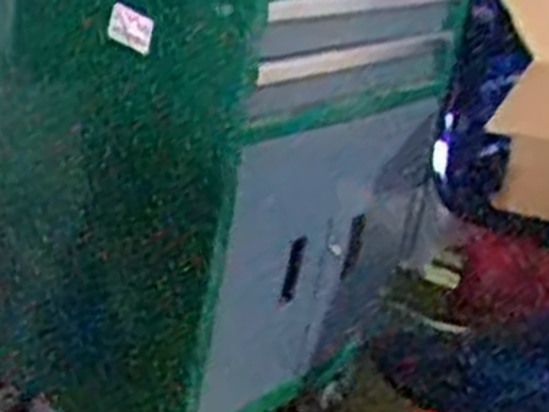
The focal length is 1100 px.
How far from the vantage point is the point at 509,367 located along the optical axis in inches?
100.34

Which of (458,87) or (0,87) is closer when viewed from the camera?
(0,87)

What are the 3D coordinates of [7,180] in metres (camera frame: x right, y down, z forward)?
(-0.422, -0.042, 1.725)

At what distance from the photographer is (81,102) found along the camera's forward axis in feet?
5.319

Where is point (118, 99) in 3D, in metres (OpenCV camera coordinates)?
(-0.224, -0.153, 1.584)

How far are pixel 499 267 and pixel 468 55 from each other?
535 millimetres

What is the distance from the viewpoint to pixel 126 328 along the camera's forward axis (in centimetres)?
165.8

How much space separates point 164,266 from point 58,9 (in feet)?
1.354

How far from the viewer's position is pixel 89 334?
170.2cm

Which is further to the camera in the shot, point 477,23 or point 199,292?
point 477,23

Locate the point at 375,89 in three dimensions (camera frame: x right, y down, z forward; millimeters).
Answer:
(154, -179, 1781)

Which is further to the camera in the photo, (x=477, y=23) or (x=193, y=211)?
(x=477, y=23)

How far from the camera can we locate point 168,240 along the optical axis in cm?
158.0

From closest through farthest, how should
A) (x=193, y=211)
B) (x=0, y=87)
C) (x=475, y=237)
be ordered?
(x=193, y=211)
(x=0, y=87)
(x=475, y=237)

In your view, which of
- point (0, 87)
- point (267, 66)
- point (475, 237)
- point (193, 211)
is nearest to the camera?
point (193, 211)

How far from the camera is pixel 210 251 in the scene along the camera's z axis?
1551 millimetres

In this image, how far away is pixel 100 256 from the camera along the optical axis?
166.3 cm

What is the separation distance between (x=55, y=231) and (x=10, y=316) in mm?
175

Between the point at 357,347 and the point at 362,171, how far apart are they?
13.54 inches

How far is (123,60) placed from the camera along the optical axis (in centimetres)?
156.1

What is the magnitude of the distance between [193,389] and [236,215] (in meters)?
0.273

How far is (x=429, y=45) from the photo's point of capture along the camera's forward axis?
5.589 ft

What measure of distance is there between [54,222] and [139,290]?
187 mm
